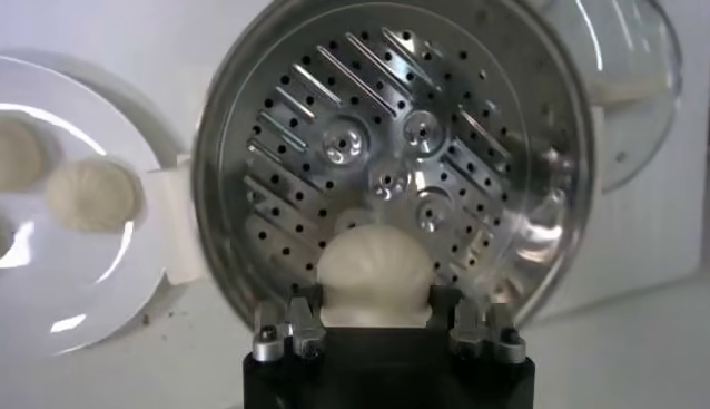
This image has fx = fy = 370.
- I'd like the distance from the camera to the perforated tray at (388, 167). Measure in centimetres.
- About 31.0 centimetres.
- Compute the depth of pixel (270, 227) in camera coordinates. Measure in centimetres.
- About 29.9 centimetres.
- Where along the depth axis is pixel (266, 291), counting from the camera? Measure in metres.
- About 0.291 metres.
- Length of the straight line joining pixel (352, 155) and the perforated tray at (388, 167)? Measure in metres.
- About 0.033 metres.
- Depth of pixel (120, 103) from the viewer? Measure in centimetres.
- About 39.2 centimetres.
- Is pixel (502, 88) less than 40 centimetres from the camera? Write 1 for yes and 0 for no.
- 1
